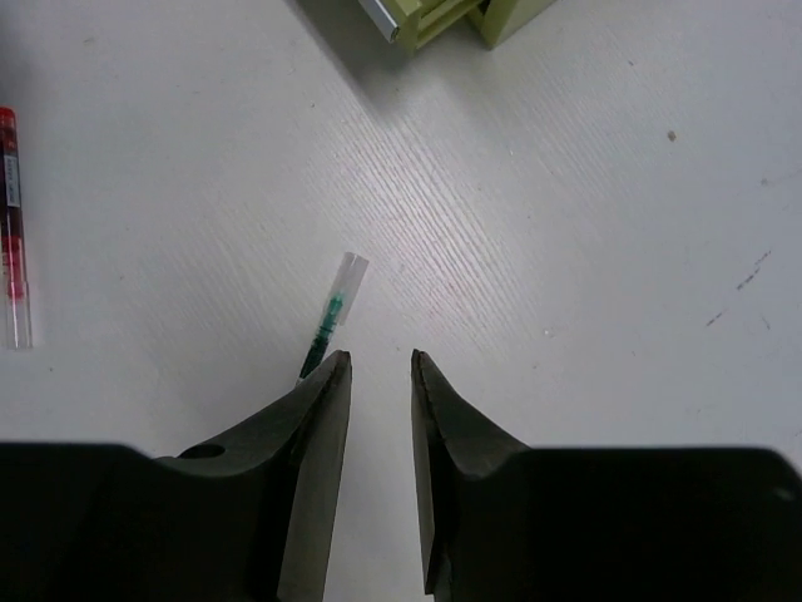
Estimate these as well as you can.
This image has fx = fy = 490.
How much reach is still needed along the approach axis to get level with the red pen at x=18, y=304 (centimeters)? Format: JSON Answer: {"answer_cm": 10.3}
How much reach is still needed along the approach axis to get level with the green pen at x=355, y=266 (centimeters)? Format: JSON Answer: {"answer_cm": 13.4}
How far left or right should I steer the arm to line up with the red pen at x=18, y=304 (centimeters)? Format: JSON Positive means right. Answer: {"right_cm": -22.5}
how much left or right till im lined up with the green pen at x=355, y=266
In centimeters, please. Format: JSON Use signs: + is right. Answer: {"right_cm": -2.3}
